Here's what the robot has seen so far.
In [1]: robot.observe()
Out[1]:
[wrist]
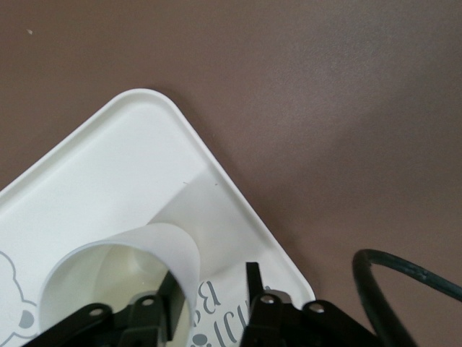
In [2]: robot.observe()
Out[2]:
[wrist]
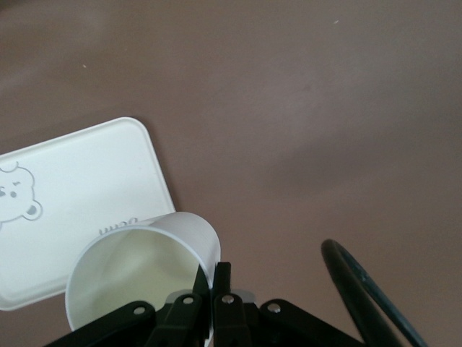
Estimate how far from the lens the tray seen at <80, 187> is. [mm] roughly 417 millimeters
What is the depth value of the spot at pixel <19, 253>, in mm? roughly 420 millimeters
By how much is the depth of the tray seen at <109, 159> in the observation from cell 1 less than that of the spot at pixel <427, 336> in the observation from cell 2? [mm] 269 millimeters
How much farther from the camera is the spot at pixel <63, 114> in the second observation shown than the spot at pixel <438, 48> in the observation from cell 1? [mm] 214 millimeters
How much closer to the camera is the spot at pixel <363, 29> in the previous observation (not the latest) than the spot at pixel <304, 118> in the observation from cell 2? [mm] 238 millimeters
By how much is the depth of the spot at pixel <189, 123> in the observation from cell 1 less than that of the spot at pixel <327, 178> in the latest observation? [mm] 244 millimeters
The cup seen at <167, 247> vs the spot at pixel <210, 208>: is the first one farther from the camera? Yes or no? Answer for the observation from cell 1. no
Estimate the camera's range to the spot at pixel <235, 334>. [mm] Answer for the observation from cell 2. roughly 88 millimeters
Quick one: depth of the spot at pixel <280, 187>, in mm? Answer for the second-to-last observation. roughly 207 millimeters
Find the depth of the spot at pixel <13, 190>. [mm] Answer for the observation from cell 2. roughly 411 millimeters
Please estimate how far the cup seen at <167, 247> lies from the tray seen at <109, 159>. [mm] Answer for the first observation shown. roughly 91 millimeters
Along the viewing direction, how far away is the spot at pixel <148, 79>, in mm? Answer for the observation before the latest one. roughly 210 millimeters
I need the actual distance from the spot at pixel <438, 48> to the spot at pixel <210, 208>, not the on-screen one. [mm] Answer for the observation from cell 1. roughly 197 millimeters
